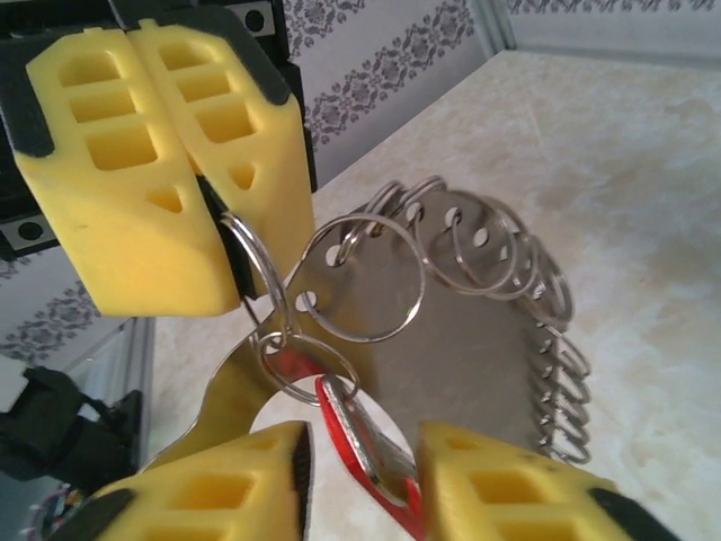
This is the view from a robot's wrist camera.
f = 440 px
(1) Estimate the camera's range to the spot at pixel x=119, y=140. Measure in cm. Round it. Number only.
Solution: 8
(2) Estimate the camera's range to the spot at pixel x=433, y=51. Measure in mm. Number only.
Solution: 721
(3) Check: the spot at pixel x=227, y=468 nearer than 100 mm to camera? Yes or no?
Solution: yes
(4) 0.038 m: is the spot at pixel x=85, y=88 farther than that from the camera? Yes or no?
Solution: yes
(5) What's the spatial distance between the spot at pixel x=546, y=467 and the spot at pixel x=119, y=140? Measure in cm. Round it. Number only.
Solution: 9
